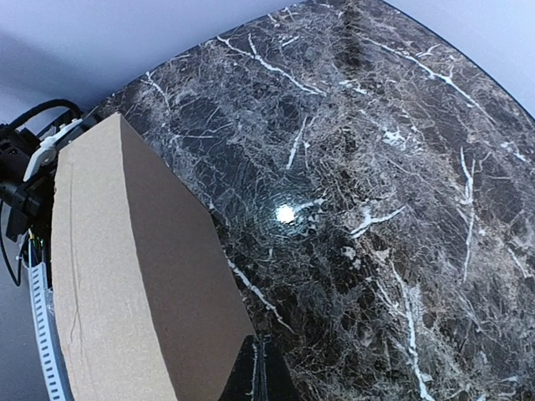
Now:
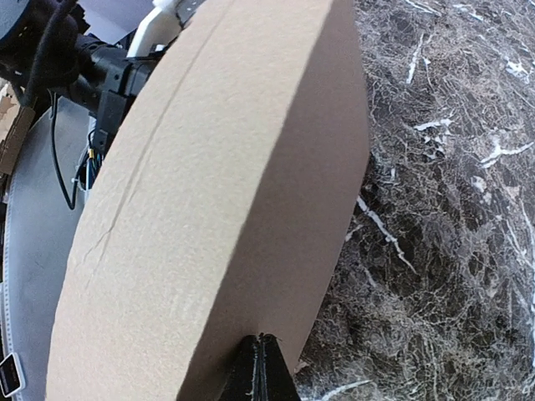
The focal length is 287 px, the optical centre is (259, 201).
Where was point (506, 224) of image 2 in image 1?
[376, 283]
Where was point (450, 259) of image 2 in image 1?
[324, 319]
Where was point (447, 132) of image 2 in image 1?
[320, 210]
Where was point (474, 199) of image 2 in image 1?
[344, 266]
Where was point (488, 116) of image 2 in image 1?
[360, 189]
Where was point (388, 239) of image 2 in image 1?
[268, 307]
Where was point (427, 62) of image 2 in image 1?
[307, 145]
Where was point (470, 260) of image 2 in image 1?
[342, 318]
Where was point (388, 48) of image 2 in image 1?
[273, 135]
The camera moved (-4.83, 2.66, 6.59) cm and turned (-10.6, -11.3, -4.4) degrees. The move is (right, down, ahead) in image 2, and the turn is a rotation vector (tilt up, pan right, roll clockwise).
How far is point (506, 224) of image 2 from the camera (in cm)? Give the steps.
Same point in image 1: (376, 283)
Lens distortion: too large to triangulate
Depth by eye ≈ 18.1 cm
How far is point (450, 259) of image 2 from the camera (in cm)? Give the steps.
Same point in image 1: (324, 319)
Lens distortion: too large to triangulate
Depth by eye ≈ 19.5 cm
